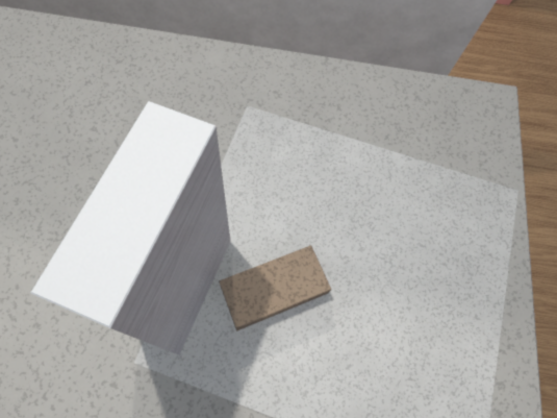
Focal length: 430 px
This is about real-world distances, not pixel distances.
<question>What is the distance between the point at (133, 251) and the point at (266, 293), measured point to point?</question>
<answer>8.3 inches</answer>
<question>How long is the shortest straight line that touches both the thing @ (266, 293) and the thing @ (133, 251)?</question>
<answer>0.3 inches</answer>
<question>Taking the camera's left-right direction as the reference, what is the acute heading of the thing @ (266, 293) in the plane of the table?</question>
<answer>23 degrees</answer>
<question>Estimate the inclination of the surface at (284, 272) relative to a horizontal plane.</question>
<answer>0 degrees</answer>
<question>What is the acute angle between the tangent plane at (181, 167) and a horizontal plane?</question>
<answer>0 degrees</answer>
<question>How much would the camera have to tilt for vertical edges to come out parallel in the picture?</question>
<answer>68 degrees</answer>
